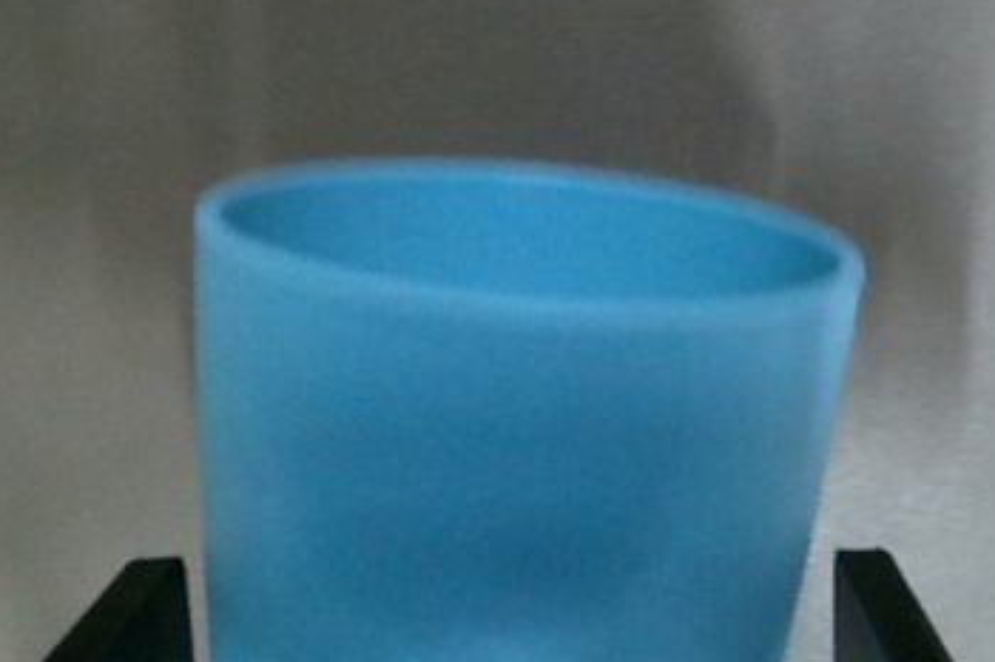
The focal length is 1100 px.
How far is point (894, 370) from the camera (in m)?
0.172
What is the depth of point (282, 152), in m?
0.171
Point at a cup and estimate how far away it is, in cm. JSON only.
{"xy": [527, 456], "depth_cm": 11.0}
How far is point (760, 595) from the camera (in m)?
0.130
